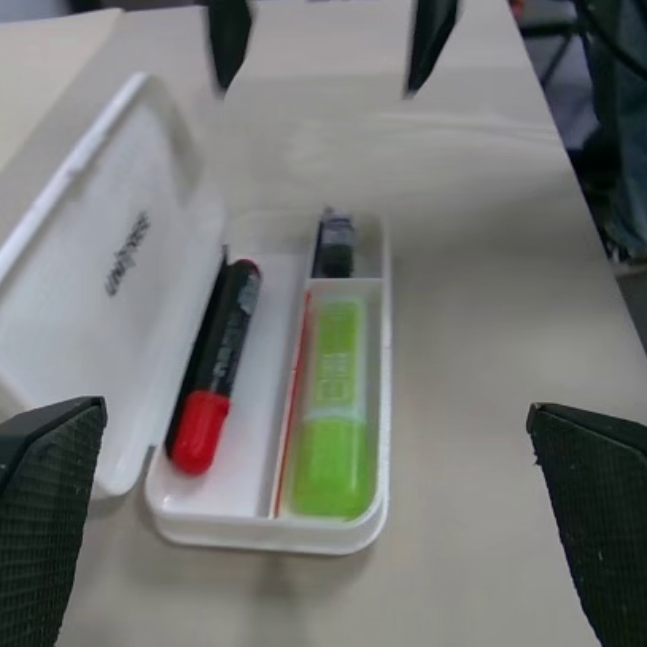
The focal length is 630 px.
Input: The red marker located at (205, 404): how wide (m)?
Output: 0.016 meters
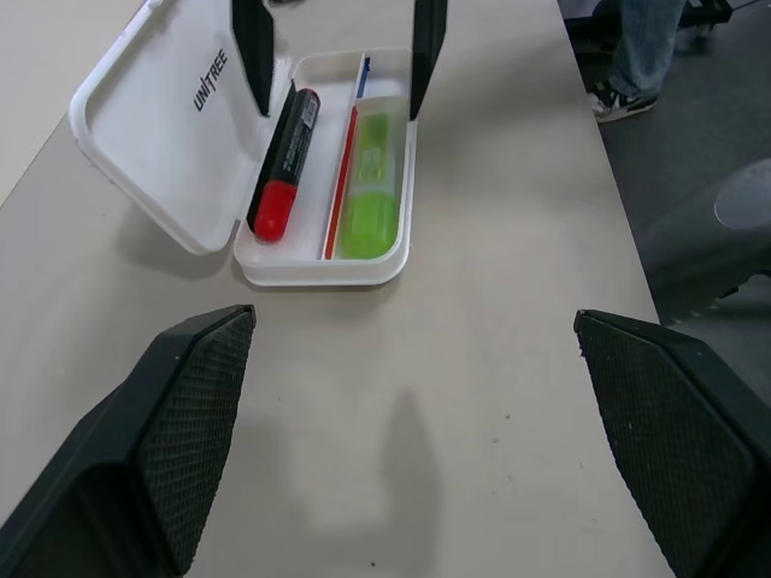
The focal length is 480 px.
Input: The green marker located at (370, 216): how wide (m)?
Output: 0.022 meters
